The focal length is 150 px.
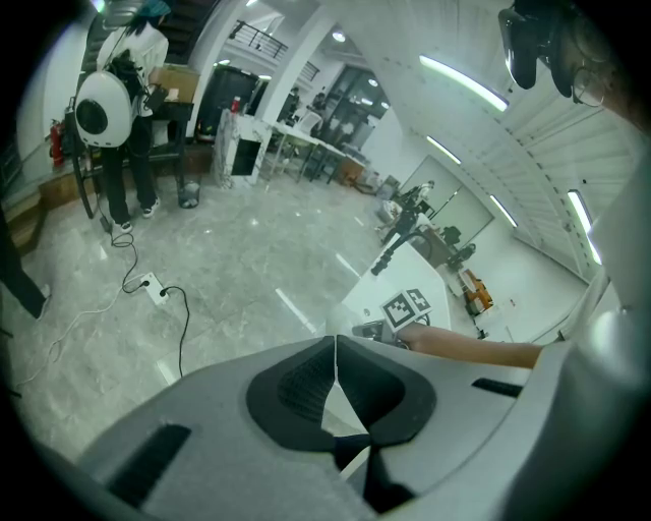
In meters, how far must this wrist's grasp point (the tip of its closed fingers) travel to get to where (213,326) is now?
0.94

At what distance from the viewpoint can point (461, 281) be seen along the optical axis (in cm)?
361.9

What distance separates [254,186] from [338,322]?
6.827 feet

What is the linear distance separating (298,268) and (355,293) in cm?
78.5

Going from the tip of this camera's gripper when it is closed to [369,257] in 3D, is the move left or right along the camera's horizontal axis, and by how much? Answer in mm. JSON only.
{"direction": "right", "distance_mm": 528}

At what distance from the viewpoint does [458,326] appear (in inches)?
92.25

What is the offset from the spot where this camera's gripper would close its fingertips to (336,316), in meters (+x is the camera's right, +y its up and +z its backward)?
(0.008, -0.097, -0.305)

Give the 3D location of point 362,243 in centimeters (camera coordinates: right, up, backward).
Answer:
(47.4, 28.0, -223.2)

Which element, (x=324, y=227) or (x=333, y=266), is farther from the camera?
(x=324, y=227)

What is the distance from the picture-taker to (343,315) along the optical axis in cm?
41.6

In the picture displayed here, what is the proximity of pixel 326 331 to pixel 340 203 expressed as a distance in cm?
284.1

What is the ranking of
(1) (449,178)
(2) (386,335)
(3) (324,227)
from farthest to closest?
(1) (449,178)
(3) (324,227)
(2) (386,335)

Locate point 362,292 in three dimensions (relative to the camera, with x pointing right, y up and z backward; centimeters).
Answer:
(14.0, -13.0, -65.6)

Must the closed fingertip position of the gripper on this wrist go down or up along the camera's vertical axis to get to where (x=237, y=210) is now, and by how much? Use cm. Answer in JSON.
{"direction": "up", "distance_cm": 58.4}

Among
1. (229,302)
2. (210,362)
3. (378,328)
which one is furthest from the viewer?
(229,302)

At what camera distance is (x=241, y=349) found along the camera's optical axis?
28.11 inches

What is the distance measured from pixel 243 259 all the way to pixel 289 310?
51.8cm

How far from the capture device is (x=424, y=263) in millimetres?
1424

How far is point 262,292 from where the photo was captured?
1.00 m

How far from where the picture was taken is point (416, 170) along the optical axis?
15.136 feet

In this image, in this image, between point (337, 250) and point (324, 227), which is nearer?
point (337, 250)

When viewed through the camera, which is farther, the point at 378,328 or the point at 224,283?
the point at 224,283

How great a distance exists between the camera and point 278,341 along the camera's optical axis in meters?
0.85

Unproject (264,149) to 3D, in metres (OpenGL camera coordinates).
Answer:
(-0.756, 1.317, -1.469)

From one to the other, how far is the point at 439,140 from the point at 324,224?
15.799ft

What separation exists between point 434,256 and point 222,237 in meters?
2.80

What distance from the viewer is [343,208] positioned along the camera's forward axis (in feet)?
9.22
